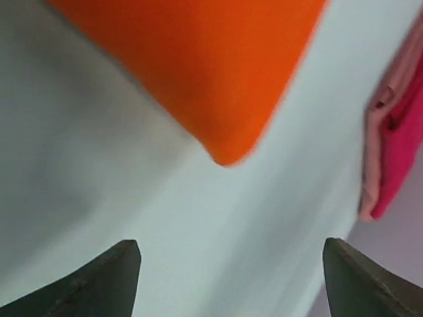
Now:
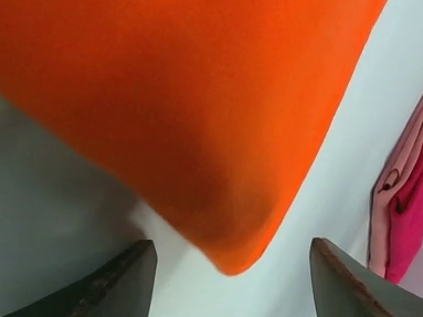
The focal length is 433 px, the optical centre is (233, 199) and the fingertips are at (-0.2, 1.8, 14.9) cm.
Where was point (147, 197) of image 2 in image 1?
[140, 76]
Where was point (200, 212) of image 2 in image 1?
[194, 99]
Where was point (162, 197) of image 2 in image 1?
[155, 80]
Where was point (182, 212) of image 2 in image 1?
[177, 98]
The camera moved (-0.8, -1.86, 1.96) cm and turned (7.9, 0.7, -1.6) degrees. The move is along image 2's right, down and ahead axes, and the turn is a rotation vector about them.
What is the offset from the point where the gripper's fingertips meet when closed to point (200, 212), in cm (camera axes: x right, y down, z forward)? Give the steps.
Same point in image 1: (194, 99)
Lens distortion: small
Without the rotation = (194, 99) rotated by (-7.9, -0.7, 1.6) degrees = (191, 159)
Parallax in y = 159 − 212 = -53 px
Pixels from centre = 159 − 199 = -40 px
Depth = (focal length × move down − pixels from centre × move ahead) ÷ parallax = (433 × (-1.86) − (-40) × 1.96) ÷ (-53) = (-805.38 − (-78.4)) ÷ (-53) = -726.98 ÷ (-53) = 13.7 cm
Right of the camera = (x − centre x) × depth ÷ focal length = (200 − 233) × 13.7 ÷ 433 = -1.0 cm
Down from the camera = (y − centre y) × depth ÷ focal length = (212 − 199) × 13.7 ÷ 433 = 0.4 cm
Offset = (right, down, depth) − fingertips = (-1.0, 0.4, 13.7) − (-0.2, 1.8, 14.9) = (-0.8, -1.4, -1.2) cm
Would closing now pinch that exact spot? no
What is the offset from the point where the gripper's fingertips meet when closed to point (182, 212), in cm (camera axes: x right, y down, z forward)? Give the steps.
Same point in image 1: (177, 98)
Lens distortion: small
Without the rotation = (177, 98) rotated by (-7.9, -0.7, 1.6) degrees = (175, 158)
Parallax in y = 158 − 212 = -54 px
Pixels from centre = 158 − 199 = -41 px
Depth = (focal length × move down − pixels from centre × move ahead) ÷ parallax = (433 × (-1.86) − (-41) × 1.96) ÷ (-54) = (-805.38 − (-80.36)) ÷ (-54) = -725.02 ÷ (-54) = 13.4 cm
Right of the camera = (x − centre x) × depth ÷ focal length = (182 − 233) × 13.4 ÷ 433 = -1.6 cm
Down from the camera = (y − centre y) × depth ÷ focal length = (212 − 199) × 13.4 ÷ 433 = 0.4 cm
Offset = (right, down, depth) − fingertips = (-1.6, 0.4, 13.4) − (-0.2, 1.8, 14.9) = (-1.4, -1.4, -1.5) cm
Would closing now pinch that exact spot? no
